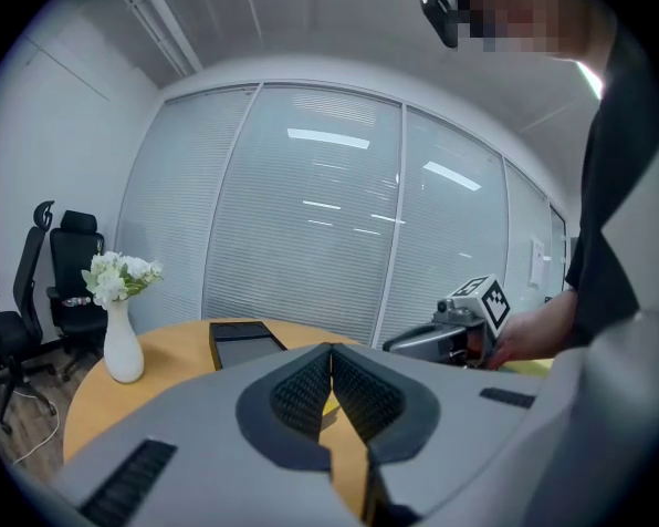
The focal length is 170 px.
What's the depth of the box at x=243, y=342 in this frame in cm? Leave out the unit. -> 47.0
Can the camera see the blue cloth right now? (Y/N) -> N.
